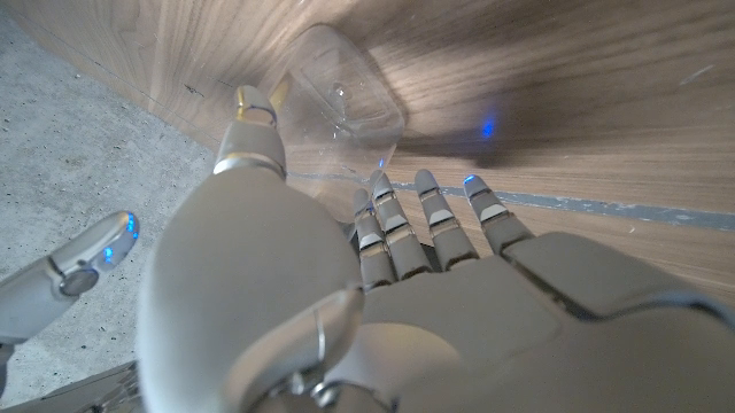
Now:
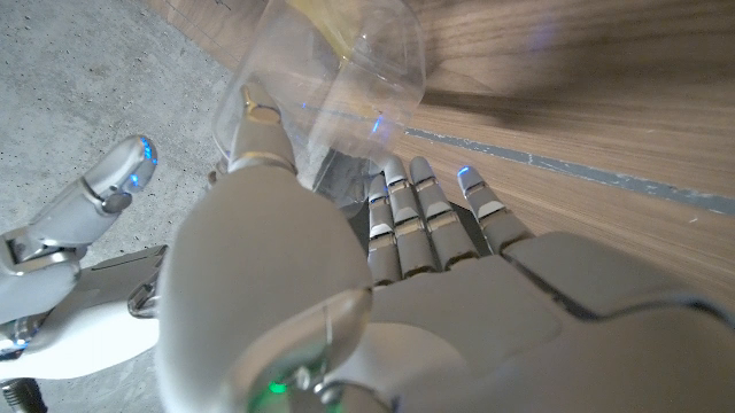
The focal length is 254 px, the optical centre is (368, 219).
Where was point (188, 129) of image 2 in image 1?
[166, 206]
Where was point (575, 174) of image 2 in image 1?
[524, 203]
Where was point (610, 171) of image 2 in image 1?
[550, 196]
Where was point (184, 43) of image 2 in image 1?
[163, 128]
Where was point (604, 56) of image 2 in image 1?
[509, 102]
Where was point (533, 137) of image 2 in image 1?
[479, 174]
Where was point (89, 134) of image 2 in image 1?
[58, 223]
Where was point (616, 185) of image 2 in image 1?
[559, 207]
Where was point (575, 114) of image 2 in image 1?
[505, 150]
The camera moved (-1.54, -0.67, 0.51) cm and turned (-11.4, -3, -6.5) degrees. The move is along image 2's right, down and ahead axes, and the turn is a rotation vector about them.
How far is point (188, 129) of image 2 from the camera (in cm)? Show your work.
Same point in image 1: (166, 206)
Lens distortion: small
Corrected for the turn = (166, 206) rotated by (11.4, 3, 6.5) degrees = (185, 133)
Disparity in y = 133 - 129 = 4 px, too small to triangulate
Estimated depth ≈ 75.9 cm
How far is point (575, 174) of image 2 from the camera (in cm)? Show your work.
Same point in image 1: (524, 203)
Lens distortion: small
Corrected for the turn = (524, 203) rotated by (11.4, 3, 6.5) degrees = (551, 170)
Disparity in x = 551 - 575 = -24 px
Pixels from centre = 551 - 368 = 183 px
Depth = (focal length * move right - pixels from centre * move ahead) / disparity = (254 * (-1.54) - 183 * 0.51) / (-24) = (-391.16 - 93.33) / (-24) = -484.49 / (-24) = 20.2 cm
